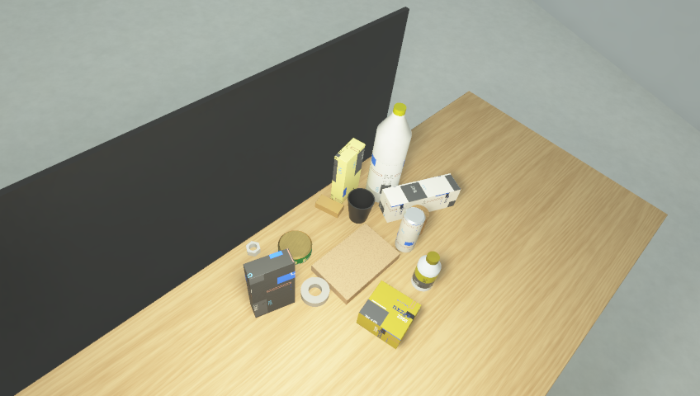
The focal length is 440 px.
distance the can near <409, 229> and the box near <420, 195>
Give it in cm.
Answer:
14.9
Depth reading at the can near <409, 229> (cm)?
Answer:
107.0
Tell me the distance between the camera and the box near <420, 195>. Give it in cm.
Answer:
118.4
